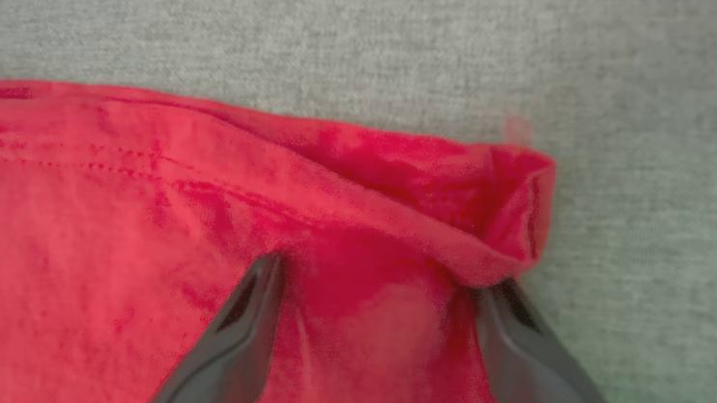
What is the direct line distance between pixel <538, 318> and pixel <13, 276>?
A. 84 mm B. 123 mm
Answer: B. 123 mm
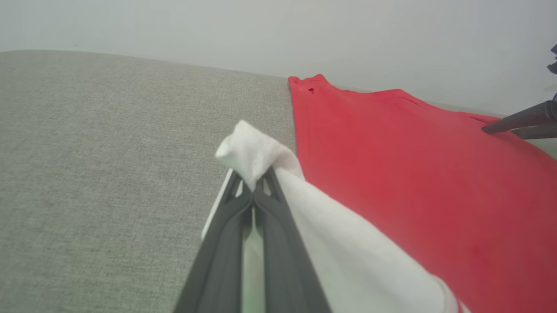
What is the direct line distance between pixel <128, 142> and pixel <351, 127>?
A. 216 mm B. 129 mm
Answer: A. 216 mm
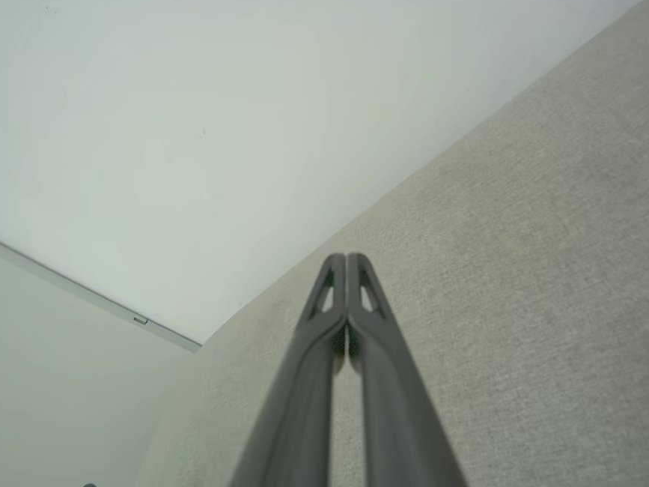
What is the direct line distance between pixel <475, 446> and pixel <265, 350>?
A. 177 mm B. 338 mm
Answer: B. 338 mm
